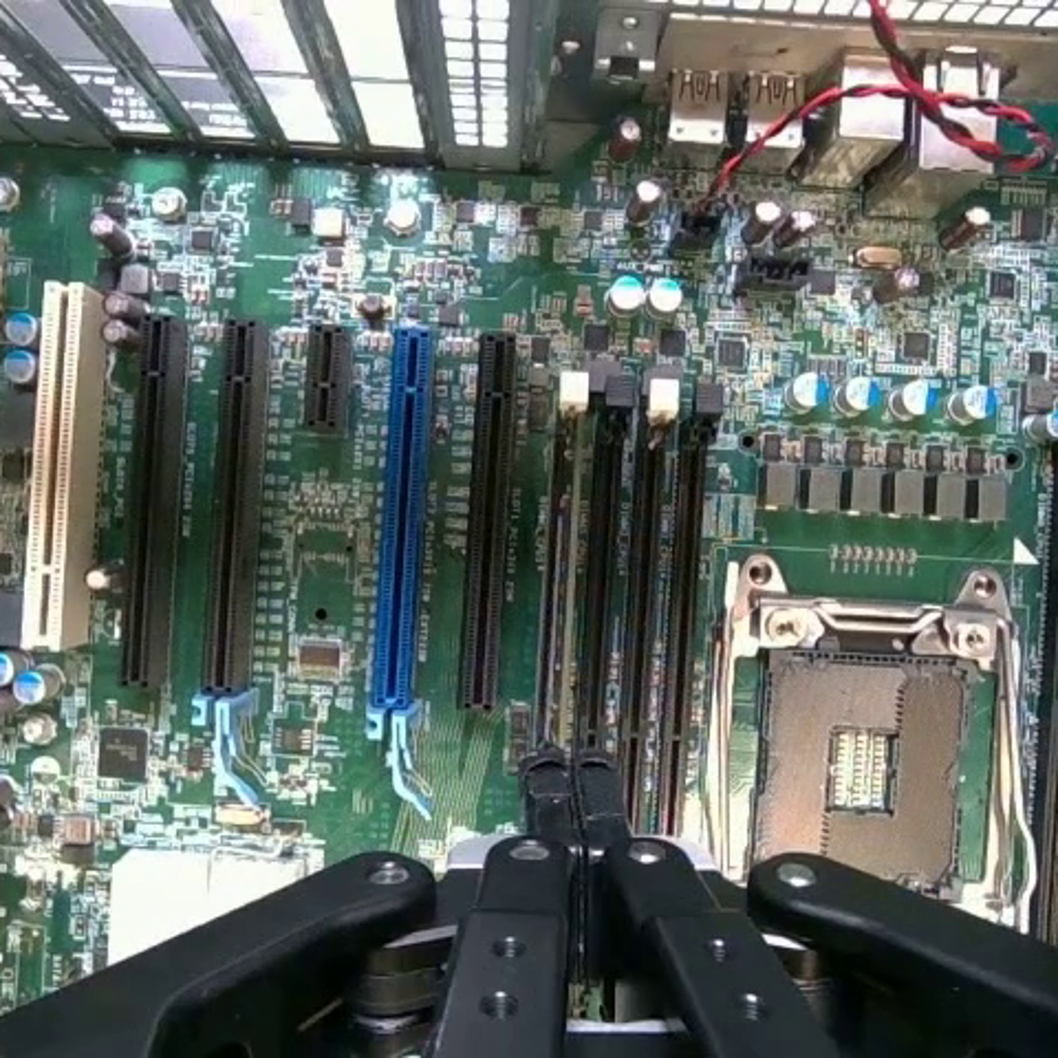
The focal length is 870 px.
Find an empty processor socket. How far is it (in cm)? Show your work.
Pixel: (865, 739)
Edge pixels: (765, 761), (956, 776)
Apparent size = sqrt((956 - 765)^2 + (776 - 761)^2) = 192 px
Physical size ≈ 4.8 cm
Depth = focal length * physical size / apparent size = 870 * 4.8 / 192 = 21.8 cm
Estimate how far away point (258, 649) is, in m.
0.21
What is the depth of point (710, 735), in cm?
21.2
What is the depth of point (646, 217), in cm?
21.2
